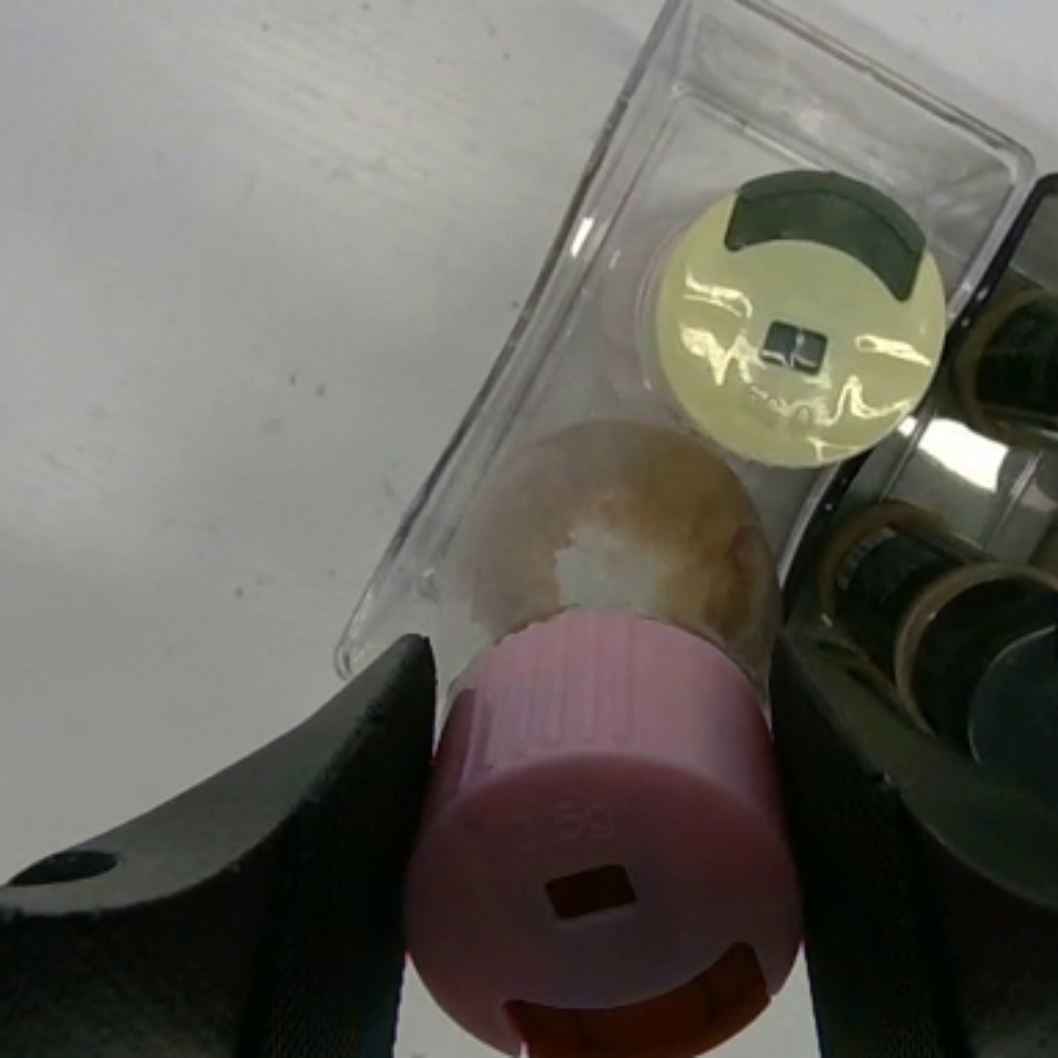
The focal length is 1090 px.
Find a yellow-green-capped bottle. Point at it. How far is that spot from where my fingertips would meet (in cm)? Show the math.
Where the fingertips would meet: pixel (607, 630), depth ~ 14.9 cm
Yellow-green-capped bottle: pixel (800, 318), depth ~ 17.0 cm
Ahead = object depth - fingertip depth = 17.0 - 14.9 = 2.1 cm
Right of the fingertips ~ 3.0 cm
Down from the fingertips ~ -4.6 cm
Distance = sqrt(ahead**2 + right**2 + down**2) = sqrt(2.1**2 + 3.0**2 + (-4.6)**2) = 5.9 cm
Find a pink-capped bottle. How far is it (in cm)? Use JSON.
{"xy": [602, 855], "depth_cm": 11.3}
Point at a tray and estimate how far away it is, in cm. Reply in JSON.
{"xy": [516, 414], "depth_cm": 28.1}
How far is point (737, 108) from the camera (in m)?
0.271
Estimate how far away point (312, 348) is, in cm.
27.8
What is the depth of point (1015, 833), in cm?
7.8
